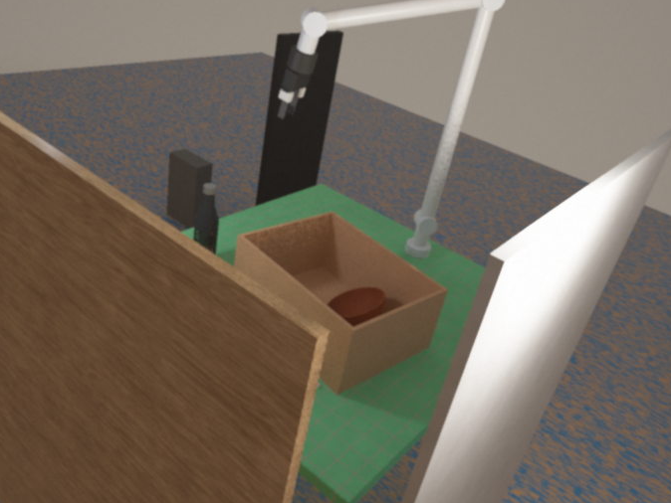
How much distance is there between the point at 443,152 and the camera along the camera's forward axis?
1655 millimetres

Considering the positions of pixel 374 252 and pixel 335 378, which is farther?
pixel 374 252

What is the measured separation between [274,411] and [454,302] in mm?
1001

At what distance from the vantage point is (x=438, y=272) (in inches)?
69.42

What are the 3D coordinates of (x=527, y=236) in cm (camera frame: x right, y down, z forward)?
(24.6, -2.0, 77.7)

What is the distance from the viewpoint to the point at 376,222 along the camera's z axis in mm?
1970

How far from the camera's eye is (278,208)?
6.331 feet

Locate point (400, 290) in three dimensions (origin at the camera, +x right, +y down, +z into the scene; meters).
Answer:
(0.158, 0.095, 1.468)

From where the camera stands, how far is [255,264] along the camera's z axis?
1.381 metres

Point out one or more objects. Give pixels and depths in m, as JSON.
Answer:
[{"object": "bowl", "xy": [358, 304], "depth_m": 1.493}, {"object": "bottle", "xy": [207, 220], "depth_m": 1.483}]

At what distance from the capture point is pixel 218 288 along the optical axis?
721 mm

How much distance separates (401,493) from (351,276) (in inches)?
39.55

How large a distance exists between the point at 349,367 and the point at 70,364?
52.7cm

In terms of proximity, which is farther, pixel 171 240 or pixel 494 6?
pixel 494 6

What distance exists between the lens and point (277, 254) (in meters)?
1.524

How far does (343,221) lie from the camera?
5.131 ft

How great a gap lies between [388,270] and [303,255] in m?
0.246
